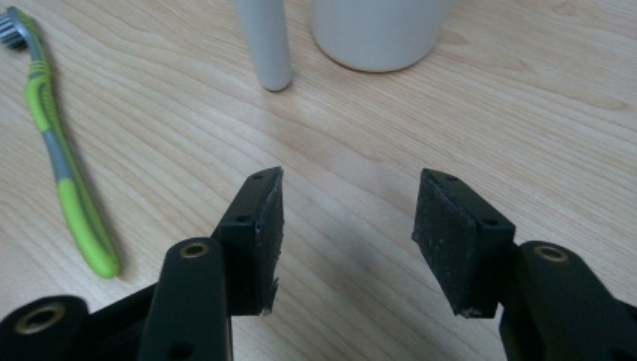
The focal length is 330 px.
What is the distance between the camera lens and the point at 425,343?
117mm

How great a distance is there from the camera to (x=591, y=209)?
0.452ft

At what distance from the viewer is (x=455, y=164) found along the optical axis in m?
0.148

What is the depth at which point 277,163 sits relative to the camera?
0.494ft

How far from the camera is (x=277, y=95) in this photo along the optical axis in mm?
168

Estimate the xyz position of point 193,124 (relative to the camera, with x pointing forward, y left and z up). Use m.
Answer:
(0.161, 0.062, 0.028)

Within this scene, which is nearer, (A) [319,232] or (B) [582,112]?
(A) [319,232]

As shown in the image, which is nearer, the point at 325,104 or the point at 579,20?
the point at 325,104

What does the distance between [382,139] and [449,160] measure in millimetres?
32

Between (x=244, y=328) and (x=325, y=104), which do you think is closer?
(x=244, y=328)

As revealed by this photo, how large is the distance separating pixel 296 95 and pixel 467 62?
9.4 centimetres

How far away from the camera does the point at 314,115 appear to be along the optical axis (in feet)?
0.531

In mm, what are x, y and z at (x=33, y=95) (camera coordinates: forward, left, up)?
(157, 137, 41)

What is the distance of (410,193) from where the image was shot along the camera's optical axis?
143mm

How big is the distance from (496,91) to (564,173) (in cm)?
5.1

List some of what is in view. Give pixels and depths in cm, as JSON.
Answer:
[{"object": "toothbrush", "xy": [63, 158], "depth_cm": 14.3}, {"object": "mug", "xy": [380, 30], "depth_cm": 14.7}]

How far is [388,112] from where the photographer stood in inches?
6.37
